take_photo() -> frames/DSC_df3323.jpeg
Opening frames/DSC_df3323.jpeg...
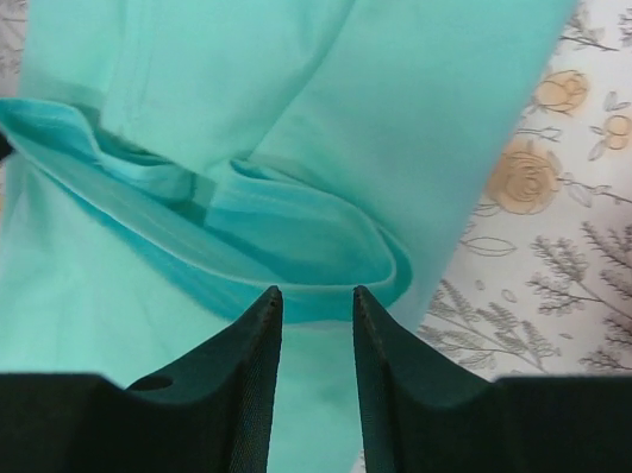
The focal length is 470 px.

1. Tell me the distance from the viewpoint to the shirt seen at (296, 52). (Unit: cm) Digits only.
20.4
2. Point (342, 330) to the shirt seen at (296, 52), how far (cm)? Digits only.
12.6
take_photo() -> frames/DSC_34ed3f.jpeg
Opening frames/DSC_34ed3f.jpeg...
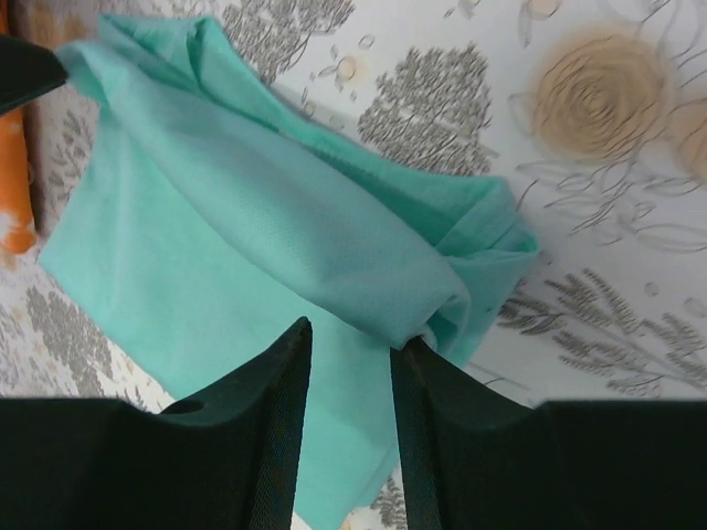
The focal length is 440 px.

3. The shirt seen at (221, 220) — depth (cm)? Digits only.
16.8
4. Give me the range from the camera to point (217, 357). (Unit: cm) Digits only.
25.4
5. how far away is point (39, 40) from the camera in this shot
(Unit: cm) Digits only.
31.0
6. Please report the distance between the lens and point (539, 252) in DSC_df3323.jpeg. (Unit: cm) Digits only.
20.0
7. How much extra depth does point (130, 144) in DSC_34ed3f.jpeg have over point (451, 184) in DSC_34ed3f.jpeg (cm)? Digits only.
7.6
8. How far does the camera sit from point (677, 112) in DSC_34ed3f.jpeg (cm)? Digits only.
12.9
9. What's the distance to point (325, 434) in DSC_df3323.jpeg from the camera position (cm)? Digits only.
22.5
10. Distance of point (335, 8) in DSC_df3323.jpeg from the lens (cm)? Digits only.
19.8
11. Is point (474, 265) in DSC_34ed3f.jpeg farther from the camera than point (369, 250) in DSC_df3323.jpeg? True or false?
False
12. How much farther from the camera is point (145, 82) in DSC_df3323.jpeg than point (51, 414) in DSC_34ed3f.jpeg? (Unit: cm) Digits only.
19.4
